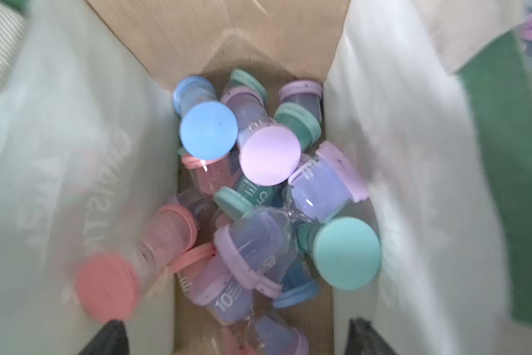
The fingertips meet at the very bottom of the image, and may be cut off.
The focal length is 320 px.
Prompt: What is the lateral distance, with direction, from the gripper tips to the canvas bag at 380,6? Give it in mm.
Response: right: 75 mm

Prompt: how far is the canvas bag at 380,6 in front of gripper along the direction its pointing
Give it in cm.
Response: 11.2 cm

